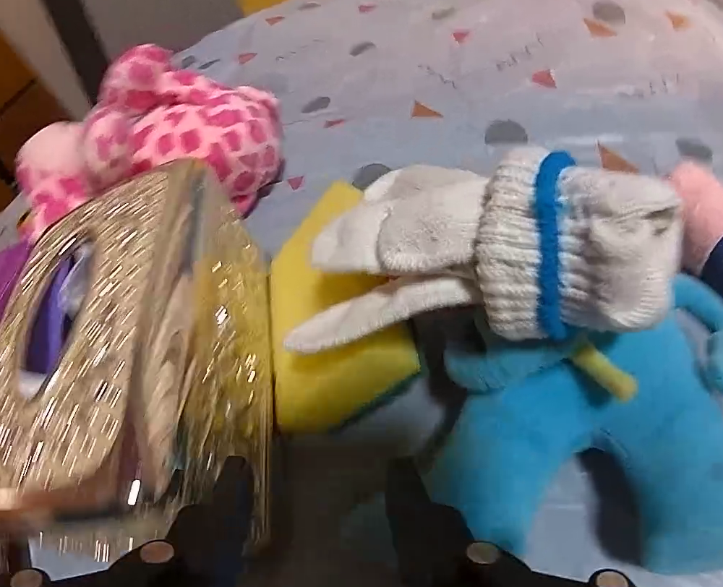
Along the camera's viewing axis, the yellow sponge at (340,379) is 17 cm out.
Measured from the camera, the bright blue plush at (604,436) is 13 cm away.
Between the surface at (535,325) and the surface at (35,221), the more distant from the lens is the surface at (35,221).
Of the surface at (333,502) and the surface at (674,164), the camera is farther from the surface at (674,164).
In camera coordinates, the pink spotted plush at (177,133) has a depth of 26 cm.
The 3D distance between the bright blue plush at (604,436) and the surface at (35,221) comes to 37 cm.
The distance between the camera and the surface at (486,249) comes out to 11 cm.
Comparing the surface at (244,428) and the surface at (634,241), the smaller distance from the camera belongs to the surface at (634,241).
